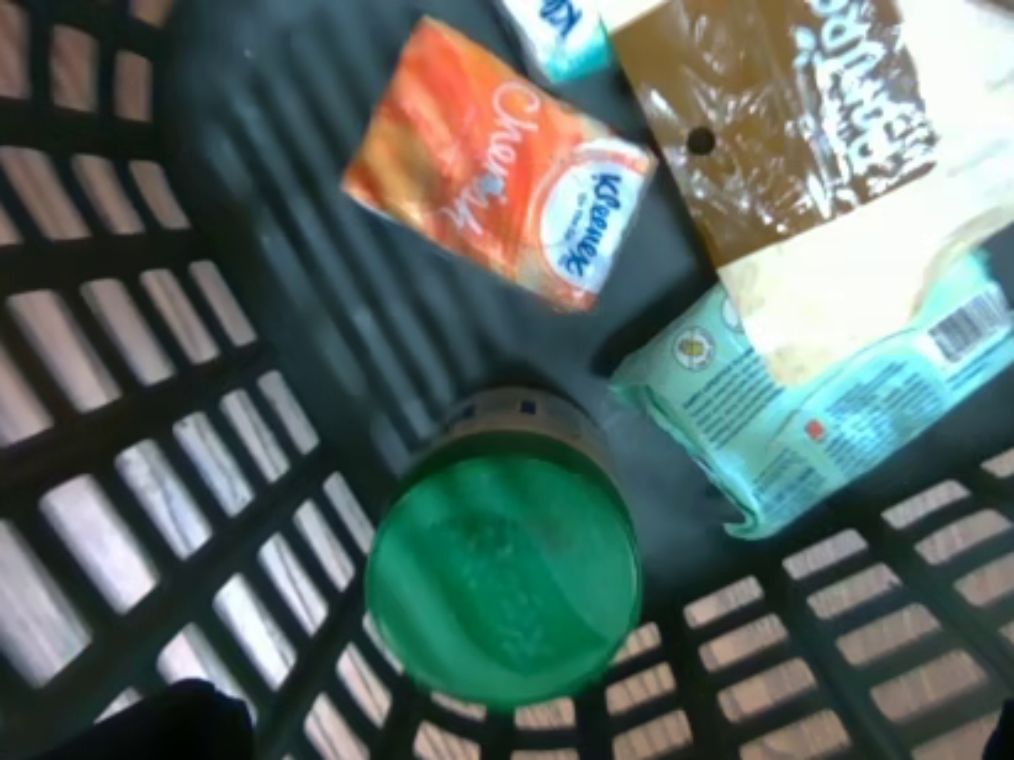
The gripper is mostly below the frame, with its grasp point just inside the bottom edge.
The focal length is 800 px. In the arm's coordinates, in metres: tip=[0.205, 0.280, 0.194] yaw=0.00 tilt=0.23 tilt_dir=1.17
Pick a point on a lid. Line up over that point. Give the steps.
Lid: at (504, 556)
Going straight down, the gripper lands at: (572, 517)
Error right in the picture ≈ -0.014 m
Error up in the picture ≈ -0.008 m
Picture right, in the arm's axes = (cos(yaw), sin(yaw)) = (cos(0.00), sin(0.00)) = (1.000, 0.000)
Picture up, in the arm's axes = (-sin(yaw), cos(yaw)) = (0.000, 1.000)
Move = error right · picture right + error up · picture up = -0.014 · (1.000, 0.000) + (-0.008) · (0.000, 1.000) = (-0.014, -0.008) m
New position = tip + move = (0.205, 0.280) + (-0.014, -0.008) = (0.191, 0.272) m
Length of the move = √((-0.014)² + (-0.008)²) = 0.016 m
Lined up before the move (within 0.02 m)? 0.016 < 0.02, so yes
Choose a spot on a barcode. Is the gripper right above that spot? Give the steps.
Barcode: at (965, 331)
Going straight down, the gripper lands at: (572, 517)
Error right in the picture ≈ 0.119 m
Error up in the picture ≈ 0.033 m
Picture right, in the arm's axes = (cos(yaw), sin(yaw)) = (cos(0.00), sin(0.00)) = (1.000, 0.000)
Picture up, in the arm's axes = (-sin(yaw), cos(yaw)) = (0.000, 1.000)
Move = error right · picture right + error up · picture up = 0.119 · (1.000, 0.000) + 0.033 · (0.000, 1.000) = (0.119, 0.033) m
New position = tip + move = (0.205, 0.280) + (0.119, 0.033) = (0.324, 0.313) m
Length of the move = √(0.119² + 0.033²) = 0.123 m
Lined up (within 0.02 m)? 0.123 ≥ 0.02, so no
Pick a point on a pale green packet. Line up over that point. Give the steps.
Pale green packet: at (785, 442)
Going straight down, the gripper lands at: (572, 517)
Error right in the picture ≈ 0.065 m
Error up in the picture ≈ 0.001 m
Picture right, in the arm's axes = (cos(yaw), sin(yaw)) = (cos(0.00), sin(0.00)) = (1.000, 0.000)
Picture up, in the arm's axes = (-sin(yaw), cos(yaw)) = (0.000, 1.000)
Move = error right · picture right + error up · picture up = 0.065 · (1.000, 0.000) + 0.001 · (0.000, 1.000) = (0.065, 0.001) m
New position = tip + move = (0.205, 0.280) + (0.065, 0.001) = (0.270, 0.281) m
Length of the move = √(0.065² + 0.001²) = 0.065 m
Lined up before the move (within 0.02 m)? 0.065 ≥ 0.02, so no
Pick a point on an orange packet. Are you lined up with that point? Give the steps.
Orange packet: at (489, 169)
Going straight down, the gripper lands at: (572, 517)
Error right in the picture ≈ -0.018 m
Error up in the picture ≈ 0.075 m
Picture right, in the arm's axes = (cos(yaw), sin(yaw)) = (cos(0.00), sin(0.00)) = (1.000, 0.000)
Picture up, in the arm's axes = (-sin(yaw), cos(yaw)) = (0.000, 1.000)
Move = error right · picture right + error up · picture up = -0.018 · (1.000, 0.000) + 0.075 · (0.000, 1.000) = (-0.018, 0.075) m
New position = tip + move = (0.205, 0.280) + (-0.018, 0.075) = (0.187, 0.355) m
Length of the move = √((-0.018)² + 0.075²) = 0.077 m
Lined up (within 0.02 m)? 0.077 ≥ 0.02, so no
